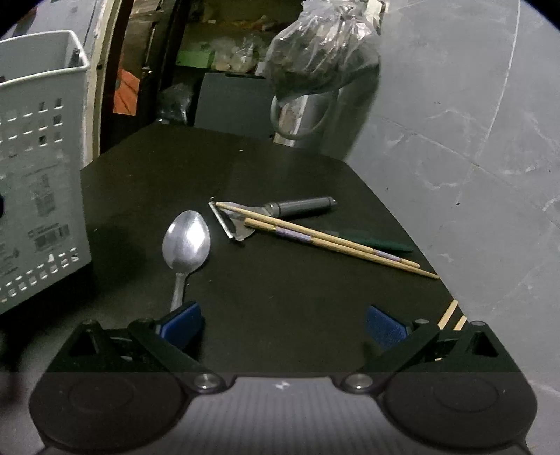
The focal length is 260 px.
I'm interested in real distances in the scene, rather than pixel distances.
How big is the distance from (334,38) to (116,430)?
60.4 cm

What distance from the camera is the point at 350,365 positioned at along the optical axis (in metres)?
0.158

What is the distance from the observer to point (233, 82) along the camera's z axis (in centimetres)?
99.1

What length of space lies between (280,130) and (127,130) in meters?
1.274

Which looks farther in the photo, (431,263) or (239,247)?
(431,263)

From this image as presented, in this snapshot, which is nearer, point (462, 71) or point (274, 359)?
point (274, 359)

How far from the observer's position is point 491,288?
0.690ft

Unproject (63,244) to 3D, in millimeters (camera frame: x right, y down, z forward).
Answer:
(-150, 1, 130)

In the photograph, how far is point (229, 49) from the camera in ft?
5.134

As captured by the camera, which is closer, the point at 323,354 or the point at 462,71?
the point at 323,354

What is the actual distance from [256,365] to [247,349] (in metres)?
0.012

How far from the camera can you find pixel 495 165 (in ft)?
0.708

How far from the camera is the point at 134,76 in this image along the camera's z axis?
1174 millimetres

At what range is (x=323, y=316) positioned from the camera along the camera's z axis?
0.626 ft

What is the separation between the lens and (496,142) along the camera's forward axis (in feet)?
0.692

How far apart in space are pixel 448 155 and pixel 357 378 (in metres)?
0.353

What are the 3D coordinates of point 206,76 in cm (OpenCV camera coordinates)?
(-35.0, -75.8, 95.9)

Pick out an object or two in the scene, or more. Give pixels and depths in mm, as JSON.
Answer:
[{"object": "dark green utensil", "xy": [382, 243], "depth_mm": 301}, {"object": "black table", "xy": [280, 168], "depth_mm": 445}, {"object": "peeler", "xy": [273, 214], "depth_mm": 278}, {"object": "metal spoon", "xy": [186, 245], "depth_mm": 197}]
